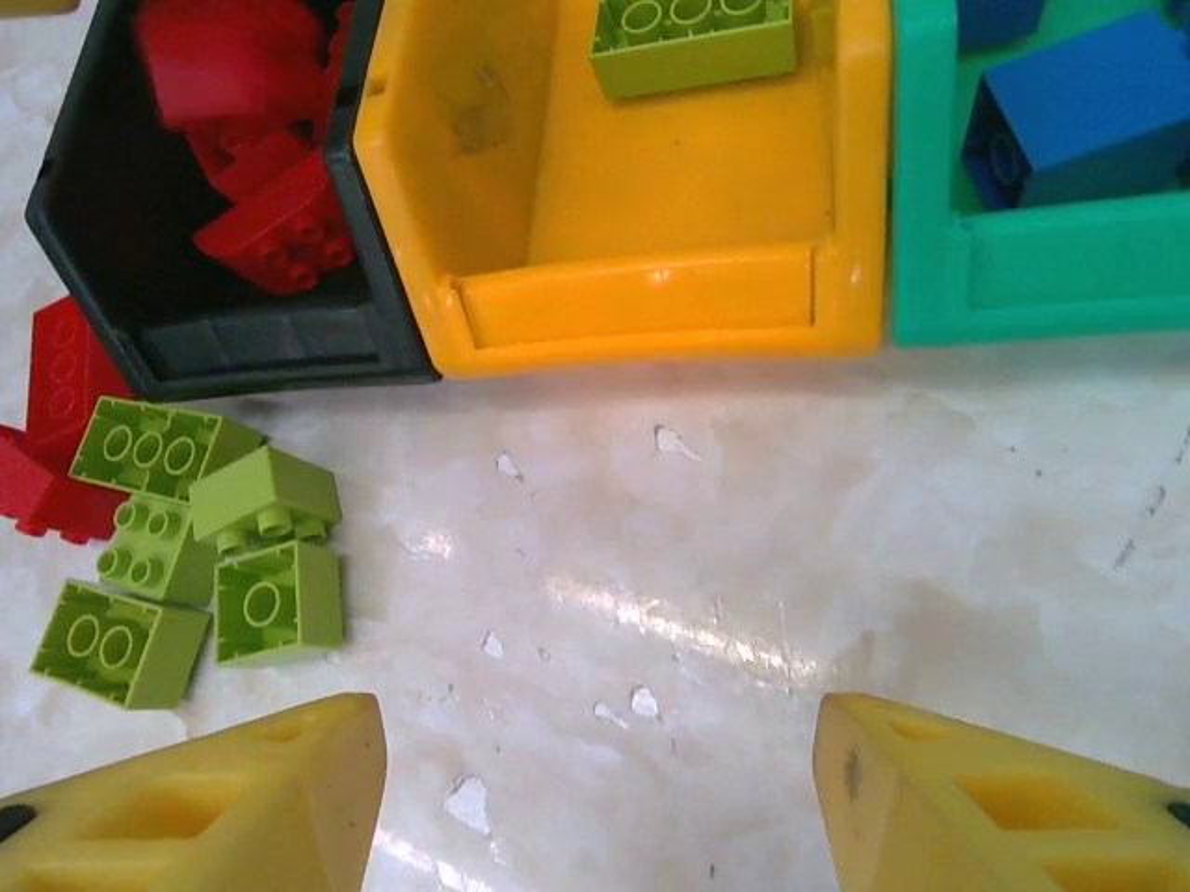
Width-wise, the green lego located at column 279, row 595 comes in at 3.7cm.
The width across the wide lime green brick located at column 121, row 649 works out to 3.1cm.
